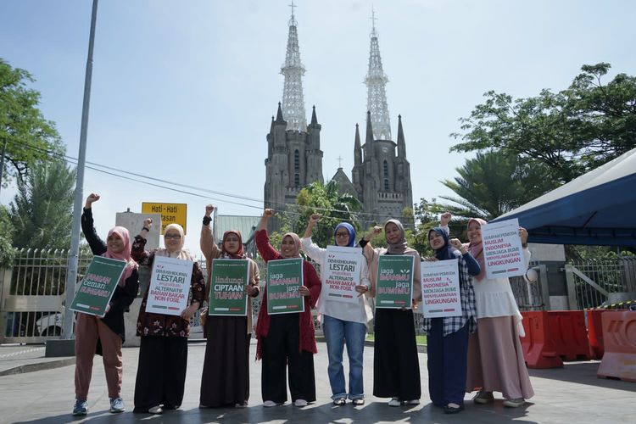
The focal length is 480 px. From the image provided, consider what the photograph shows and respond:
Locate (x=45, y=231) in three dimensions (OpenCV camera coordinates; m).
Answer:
(-17.69, 1.29, 30.95)

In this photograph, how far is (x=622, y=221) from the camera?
31.0 ft

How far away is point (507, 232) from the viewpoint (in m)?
4.72

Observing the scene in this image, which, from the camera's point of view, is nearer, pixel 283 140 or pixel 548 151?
pixel 548 151

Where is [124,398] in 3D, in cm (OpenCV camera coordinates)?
(-213, 205, 524)

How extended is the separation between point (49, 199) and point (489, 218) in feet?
92.7

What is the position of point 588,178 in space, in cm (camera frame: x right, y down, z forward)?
(418, -52, 737)

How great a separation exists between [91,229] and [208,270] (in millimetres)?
1229

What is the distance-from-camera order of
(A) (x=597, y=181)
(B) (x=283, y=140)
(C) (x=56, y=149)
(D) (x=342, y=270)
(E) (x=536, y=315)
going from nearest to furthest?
(D) (x=342, y=270) → (A) (x=597, y=181) → (E) (x=536, y=315) → (C) (x=56, y=149) → (B) (x=283, y=140)

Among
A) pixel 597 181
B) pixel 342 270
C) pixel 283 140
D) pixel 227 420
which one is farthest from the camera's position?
pixel 283 140

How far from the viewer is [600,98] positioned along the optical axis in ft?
63.0

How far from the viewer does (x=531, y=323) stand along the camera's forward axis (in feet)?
26.5

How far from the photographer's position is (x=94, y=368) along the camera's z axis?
8.30 metres

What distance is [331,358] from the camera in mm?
4812

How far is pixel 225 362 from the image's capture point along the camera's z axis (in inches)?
181

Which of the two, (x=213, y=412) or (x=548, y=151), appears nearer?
(x=213, y=412)

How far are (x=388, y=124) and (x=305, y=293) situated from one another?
2764 inches

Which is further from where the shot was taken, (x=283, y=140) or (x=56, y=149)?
(x=283, y=140)

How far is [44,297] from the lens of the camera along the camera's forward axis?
41.8 feet

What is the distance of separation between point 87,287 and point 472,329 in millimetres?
3701

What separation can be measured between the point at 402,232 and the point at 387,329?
0.99 metres

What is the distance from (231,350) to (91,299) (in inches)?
54.9

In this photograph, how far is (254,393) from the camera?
5.64 meters
